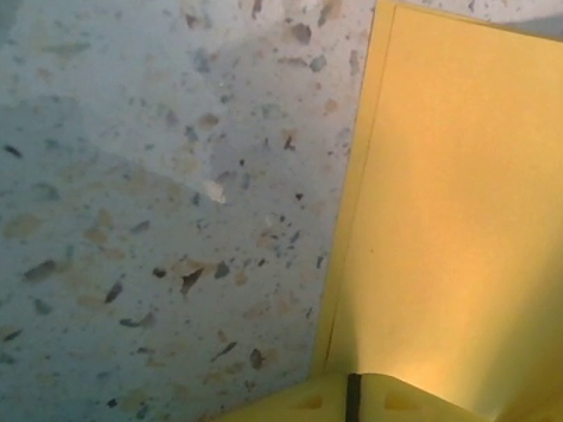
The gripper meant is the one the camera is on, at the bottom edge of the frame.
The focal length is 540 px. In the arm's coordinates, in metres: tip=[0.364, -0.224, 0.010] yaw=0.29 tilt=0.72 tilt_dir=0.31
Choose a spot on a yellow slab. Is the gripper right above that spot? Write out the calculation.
Yellow slab: at (510, 162)
Going straight down, the gripper lands at: (345, 394)
Error right in the picture ≈ 0.038 m
Error up in the picture ≈ 0.034 m
Picture right, in the arm's axes = (cos(yaw), sin(yaw)) = (cos(0.29), sin(0.29)) = (0.958, 0.286)
Picture up, in the arm's axes = (-sin(yaw), cos(yaw)) = (-0.286, 0.958)
Move = error right * picture right + error up * picture up = 0.038 * (0.958, 0.286) + 0.034 * (-0.286, 0.958) = (0.027, 0.043) m
New position = tip + move = (0.364, -0.224) + (0.027, 0.043) = (0.391, -0.181) m
Length of the move = sqrt(0.027^2 + 0.043^2) = 0.051 m
Lined up (within 0.02 m)? 0.051 >= 0.02, so no
